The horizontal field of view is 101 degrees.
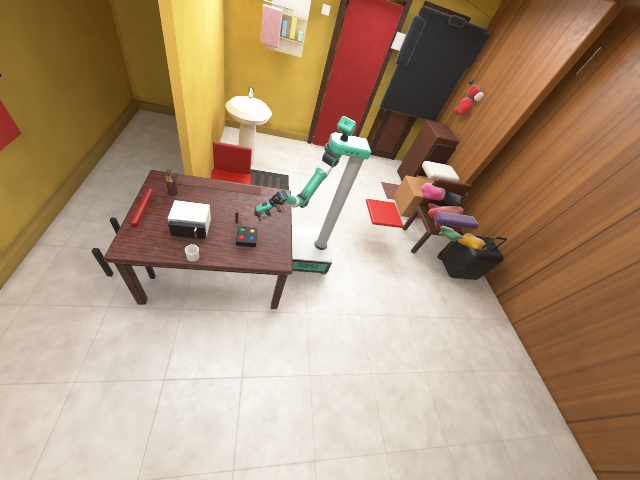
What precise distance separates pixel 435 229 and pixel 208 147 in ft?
10.332

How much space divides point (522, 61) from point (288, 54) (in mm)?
3109

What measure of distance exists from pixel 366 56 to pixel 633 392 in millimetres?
4811

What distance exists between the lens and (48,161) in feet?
8.719

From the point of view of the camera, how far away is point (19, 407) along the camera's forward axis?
1790mm

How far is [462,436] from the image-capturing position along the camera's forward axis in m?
2.393

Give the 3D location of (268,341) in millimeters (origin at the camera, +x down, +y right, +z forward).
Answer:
(960, -487, 2485)

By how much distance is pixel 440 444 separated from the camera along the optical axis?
2.305 meters

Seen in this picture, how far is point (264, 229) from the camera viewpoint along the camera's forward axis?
91.45 inches

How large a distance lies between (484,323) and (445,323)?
1.916 ft

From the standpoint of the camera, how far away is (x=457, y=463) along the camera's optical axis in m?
2.247

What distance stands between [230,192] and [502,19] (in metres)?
4.337

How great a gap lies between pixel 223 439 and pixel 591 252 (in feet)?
12.470

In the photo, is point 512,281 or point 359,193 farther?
point 359,193

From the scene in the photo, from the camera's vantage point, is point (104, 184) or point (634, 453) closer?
point (634, 453)

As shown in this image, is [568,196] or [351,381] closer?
[351,381]

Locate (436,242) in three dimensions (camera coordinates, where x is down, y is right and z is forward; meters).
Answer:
(0.039, 1.802, 4.064)

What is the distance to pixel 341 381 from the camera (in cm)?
242.6

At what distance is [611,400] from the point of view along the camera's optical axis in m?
2.419

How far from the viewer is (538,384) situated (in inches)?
115.64

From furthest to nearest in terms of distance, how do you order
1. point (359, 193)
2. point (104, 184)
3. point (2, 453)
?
point (359, 193) > point (104, 184) > point (2, 453)

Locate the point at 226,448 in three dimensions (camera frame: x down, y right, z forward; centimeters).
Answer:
(153.0, -68.6, 192.9)

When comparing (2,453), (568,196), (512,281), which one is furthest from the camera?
(512,281)
